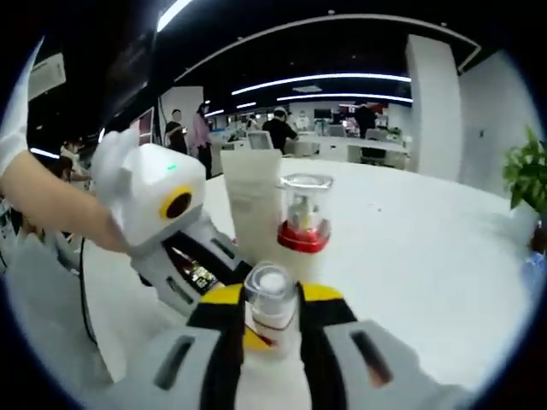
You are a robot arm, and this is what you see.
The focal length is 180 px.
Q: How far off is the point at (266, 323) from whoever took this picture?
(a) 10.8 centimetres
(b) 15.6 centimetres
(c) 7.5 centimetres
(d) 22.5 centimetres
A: a
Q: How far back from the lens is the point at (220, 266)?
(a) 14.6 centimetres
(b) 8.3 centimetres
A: a
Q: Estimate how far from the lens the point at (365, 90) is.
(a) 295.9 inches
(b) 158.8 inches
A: b
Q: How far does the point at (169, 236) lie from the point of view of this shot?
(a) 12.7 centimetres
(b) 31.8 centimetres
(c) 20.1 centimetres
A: a
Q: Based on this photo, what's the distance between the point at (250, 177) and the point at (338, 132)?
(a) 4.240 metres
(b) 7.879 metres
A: a
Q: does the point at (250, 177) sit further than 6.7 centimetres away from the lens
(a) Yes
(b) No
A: a
